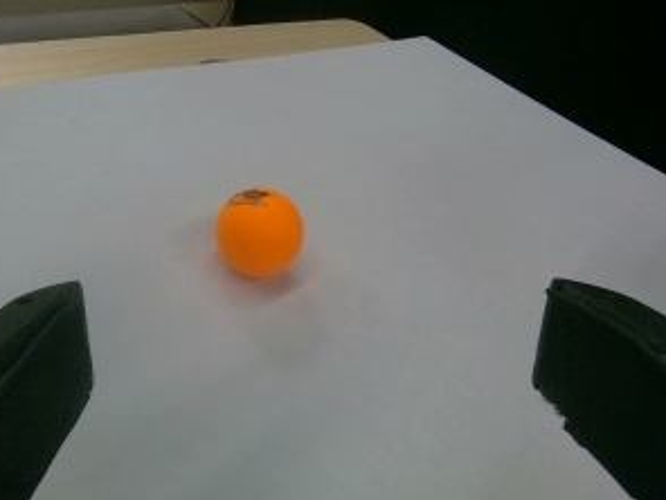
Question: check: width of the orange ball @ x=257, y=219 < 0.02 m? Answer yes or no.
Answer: no

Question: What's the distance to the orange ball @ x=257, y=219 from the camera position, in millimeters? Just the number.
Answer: 206

